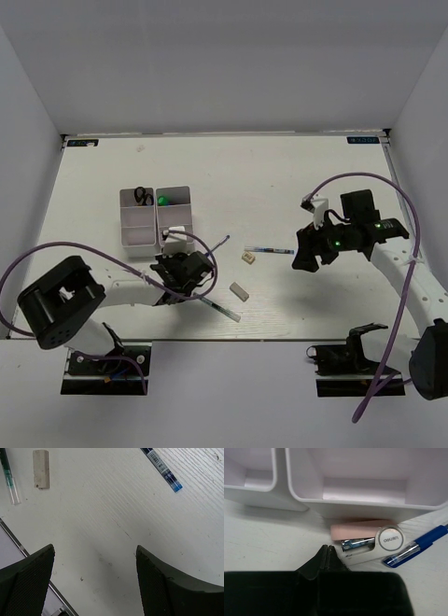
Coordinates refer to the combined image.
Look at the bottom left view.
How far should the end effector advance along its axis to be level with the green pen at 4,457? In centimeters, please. Along the tool axis, the green pen at 4,457 sits beyond the tool tip by 19.4 cm.
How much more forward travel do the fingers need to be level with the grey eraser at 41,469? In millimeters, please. The along-axis distance from the fingertips to the grey eraser at 41,469 works out to 156 mm.
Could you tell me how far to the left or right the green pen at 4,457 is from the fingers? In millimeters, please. I need to move sideways to line up with the green pen at 4,457, and the move is 154 mm to the left.
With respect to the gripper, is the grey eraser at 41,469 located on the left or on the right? Relative to the end effector, the grey eraser at 41,469 falls on the left.
